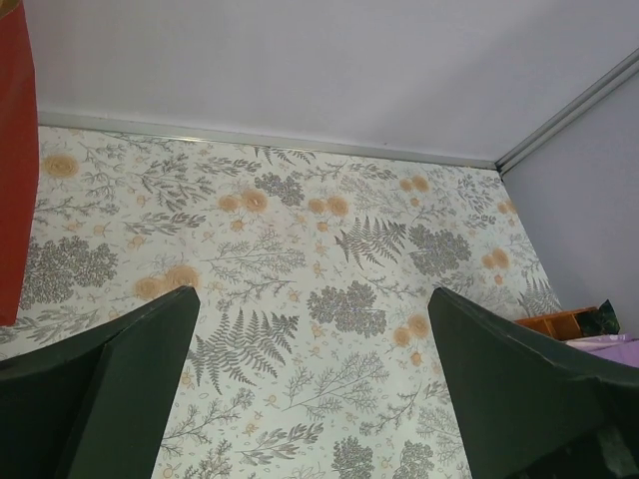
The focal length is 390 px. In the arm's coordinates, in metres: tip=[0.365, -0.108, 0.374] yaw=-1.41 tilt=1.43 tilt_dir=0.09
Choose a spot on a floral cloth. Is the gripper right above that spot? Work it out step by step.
Floral cloth: pixel (315, 329)
Spot straight below the gripper: (185, 412)
Error right in the image ≈ 0.156 m
Error up in the image ≈ 0.116 m
Image right, in the arm's axes = (cos(yaw), sin(yaw)) = (cos(-1.41), sin(-1.41)) = (0.160, -0.987)
Image up, in the arm's axes = (-sin(yaw), cos(yaw)) = (0.987, 0.160)
Move = error right × image right + error up × image up = 0.156 × (0.160, -0.987) + 0.116 × (0.987, 0.160) = (0.139, -0.135) m
Goal = tip + move = (0.365, -0.108) + (0.139, -0.135) = (0.504, -0.243) m
Distance to move = √(0.139² + (-0.135)²) = 0.194 m
Lined up (within 0.02 m)? 0.194 ≥ 0.02, so no
